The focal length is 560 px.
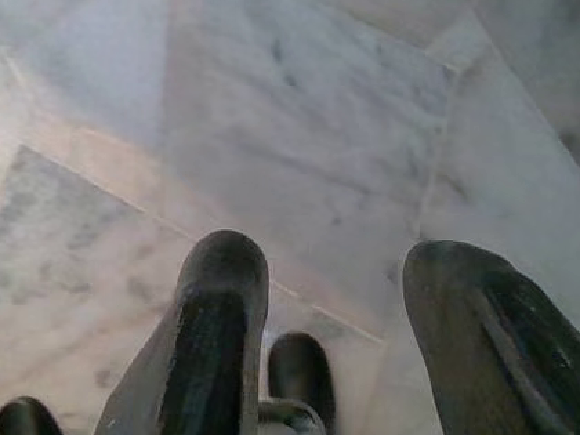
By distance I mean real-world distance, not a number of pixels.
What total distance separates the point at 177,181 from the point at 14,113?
234 mm

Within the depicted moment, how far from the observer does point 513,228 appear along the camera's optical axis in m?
0.652

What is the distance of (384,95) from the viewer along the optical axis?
0.670 meters

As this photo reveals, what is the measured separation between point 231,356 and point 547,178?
0.670m

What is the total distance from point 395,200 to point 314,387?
23.4cm

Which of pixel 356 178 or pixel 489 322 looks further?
pixel 356 178

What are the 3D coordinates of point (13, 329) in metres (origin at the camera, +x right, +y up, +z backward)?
(-0.345, -0.140, -0.670)

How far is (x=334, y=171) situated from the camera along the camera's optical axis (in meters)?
0.665

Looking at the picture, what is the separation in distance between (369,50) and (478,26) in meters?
0.130

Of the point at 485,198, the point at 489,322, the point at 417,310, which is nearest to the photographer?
the point at 489,322

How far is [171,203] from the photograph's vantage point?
67.3cm

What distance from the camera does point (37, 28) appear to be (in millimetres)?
704

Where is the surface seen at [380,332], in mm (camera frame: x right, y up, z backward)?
(104, -133, -641)

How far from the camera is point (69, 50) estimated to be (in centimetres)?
69.9

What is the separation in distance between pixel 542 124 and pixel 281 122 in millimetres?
305

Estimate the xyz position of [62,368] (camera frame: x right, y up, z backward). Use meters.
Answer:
(-0.279, -0.185, -0.662)

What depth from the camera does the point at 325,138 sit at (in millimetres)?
669

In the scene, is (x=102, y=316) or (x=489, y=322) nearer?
(x=489, y=322)

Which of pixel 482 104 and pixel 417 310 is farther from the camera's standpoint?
pixel 482 104

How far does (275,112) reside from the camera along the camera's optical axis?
26.59 inches

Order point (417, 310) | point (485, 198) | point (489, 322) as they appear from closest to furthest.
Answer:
point (489, 322) → point (417, 310) → point (485, 198)

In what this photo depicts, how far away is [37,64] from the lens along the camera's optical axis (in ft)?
2.297

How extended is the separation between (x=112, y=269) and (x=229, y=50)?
30.6cm
